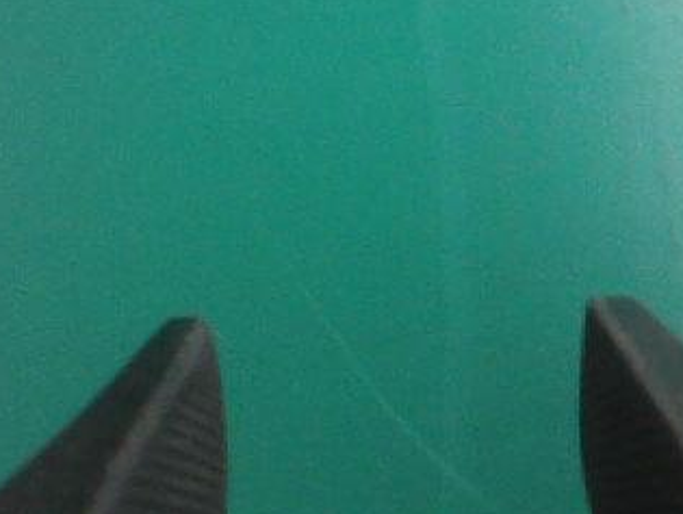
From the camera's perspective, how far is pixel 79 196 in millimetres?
395

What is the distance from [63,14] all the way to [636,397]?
352 millimetres

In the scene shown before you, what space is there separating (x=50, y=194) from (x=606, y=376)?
32.3 centimetres

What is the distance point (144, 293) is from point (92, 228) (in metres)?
0.033

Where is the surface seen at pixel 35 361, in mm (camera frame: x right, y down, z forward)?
(-108, 36, 395)

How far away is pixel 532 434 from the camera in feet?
1.068

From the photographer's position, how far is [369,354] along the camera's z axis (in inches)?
13.65

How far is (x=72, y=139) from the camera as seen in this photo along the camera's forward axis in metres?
0.398

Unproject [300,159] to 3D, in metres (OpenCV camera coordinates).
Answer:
(-0.014, -0.033, 0.362)

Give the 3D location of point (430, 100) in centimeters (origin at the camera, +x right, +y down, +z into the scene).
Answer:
(2.9, -5.1, 34.6)

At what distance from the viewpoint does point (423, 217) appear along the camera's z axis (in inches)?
13.51

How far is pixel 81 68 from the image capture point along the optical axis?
0.400 metres

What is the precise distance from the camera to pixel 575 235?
32.4 cm

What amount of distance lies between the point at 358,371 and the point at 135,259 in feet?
0.304

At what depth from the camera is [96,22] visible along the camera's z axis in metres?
0.399

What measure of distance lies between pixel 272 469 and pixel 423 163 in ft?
0.356

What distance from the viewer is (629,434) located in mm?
101

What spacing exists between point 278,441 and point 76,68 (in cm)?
15.8
